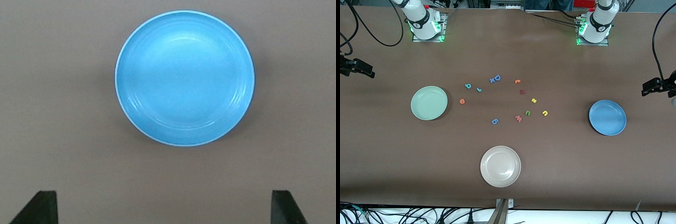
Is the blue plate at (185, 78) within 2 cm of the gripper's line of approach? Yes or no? Yes
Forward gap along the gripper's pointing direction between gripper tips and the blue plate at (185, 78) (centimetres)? 37.3
